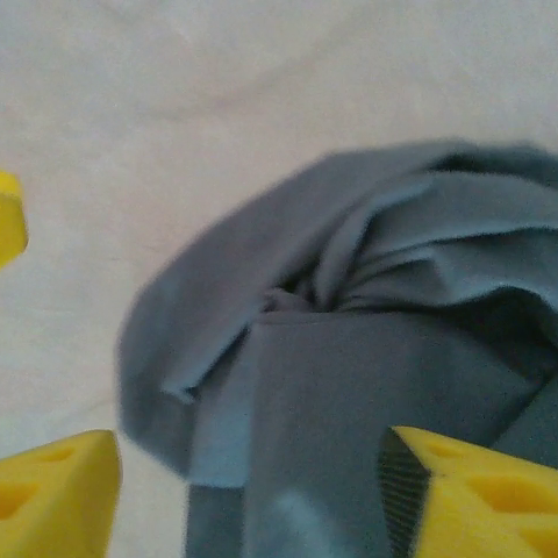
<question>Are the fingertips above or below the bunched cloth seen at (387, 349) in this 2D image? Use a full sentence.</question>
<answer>In the 2D image, the fingertips are below the bunched cloth seen at (387, 349).</answer>
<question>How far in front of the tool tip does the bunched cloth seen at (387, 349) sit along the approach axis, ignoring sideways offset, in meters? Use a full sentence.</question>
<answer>Projected onto the approach axis, the distance from the fingertips to the bunched cloth seen at (387, 349) comes to 0.073 meters.</answer>
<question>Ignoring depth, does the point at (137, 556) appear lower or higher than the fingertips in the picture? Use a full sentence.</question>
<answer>In the picture, the point at (137, 556) appears lower than the fingertips.</answer>
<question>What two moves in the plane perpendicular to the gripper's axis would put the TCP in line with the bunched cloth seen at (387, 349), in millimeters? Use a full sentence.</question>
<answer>The gripper should go 52 millimeters to the right and 25 millimeters down.</answer>
